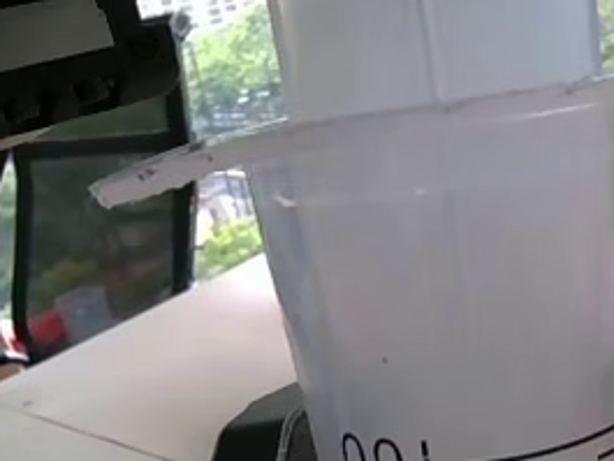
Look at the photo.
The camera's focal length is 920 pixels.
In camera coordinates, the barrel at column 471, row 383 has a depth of 0.071 metres.
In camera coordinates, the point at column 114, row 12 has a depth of 0.128 metres.
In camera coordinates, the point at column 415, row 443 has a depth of 0.073 metres.
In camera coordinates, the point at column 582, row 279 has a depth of 0.071 metres.
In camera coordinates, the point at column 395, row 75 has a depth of 0.073 metres.
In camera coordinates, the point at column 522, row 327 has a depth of 0.071 metres.
